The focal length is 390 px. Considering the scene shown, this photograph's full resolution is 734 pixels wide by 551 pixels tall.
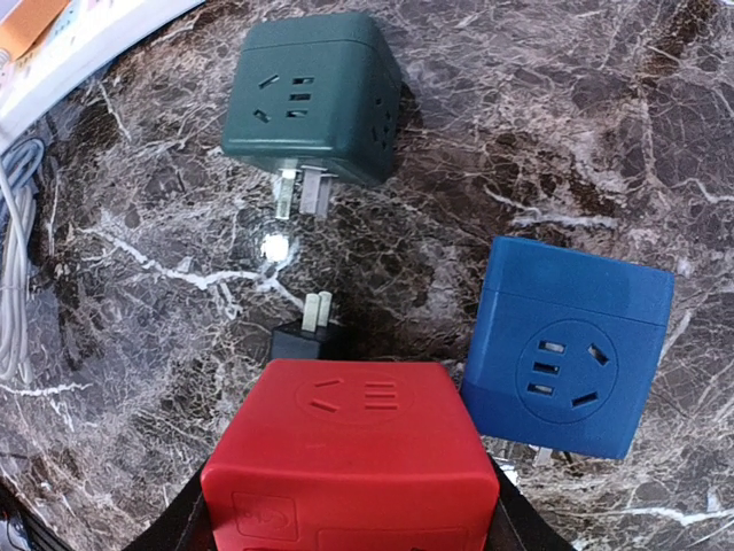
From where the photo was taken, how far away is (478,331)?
111mm

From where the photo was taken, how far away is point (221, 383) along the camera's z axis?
0.207 meters

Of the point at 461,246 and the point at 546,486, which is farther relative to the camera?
the point at 461,246

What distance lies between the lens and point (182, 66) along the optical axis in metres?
0.214

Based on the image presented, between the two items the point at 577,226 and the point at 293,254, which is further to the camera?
the point at 293,254

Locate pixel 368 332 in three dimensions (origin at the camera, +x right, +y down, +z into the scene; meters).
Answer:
(0.006, 0.025, 0.179)

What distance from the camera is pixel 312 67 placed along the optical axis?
122 millimetres

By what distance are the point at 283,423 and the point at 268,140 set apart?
93 mm

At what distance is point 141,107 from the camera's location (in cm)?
22.6

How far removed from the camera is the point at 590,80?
142mm

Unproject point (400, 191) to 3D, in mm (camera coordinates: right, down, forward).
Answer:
(20, -38, 173)

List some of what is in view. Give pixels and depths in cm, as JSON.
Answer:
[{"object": "red socket cube", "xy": [350, 459], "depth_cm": 7.6}, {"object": "blue socket cube", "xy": [567, 350], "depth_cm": 9.9}, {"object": "green socket cube", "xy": [312, 94], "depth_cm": 12.3}, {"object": "black plug", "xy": [305, 334], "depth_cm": 15.7}]

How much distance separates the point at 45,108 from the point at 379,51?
253 millimetres

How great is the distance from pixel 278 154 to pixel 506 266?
8.5cm

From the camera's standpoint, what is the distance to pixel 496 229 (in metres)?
0.160

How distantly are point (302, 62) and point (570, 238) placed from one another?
0.127 metres

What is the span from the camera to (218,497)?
0.071 metres

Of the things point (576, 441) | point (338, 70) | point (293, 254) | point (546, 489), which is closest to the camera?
point (546, 489)
